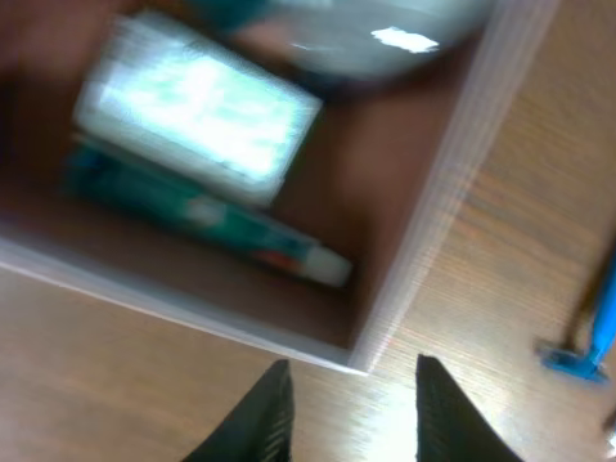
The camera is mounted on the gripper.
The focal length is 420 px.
Which one is more in the foreground, point (x=571, y=18) or point (x=612, y=442)? Answer in a sentence.
Comparing point (x=571, y=18) with point (x=612, y=442), the nearer to the camera is point (x=571, y=18).

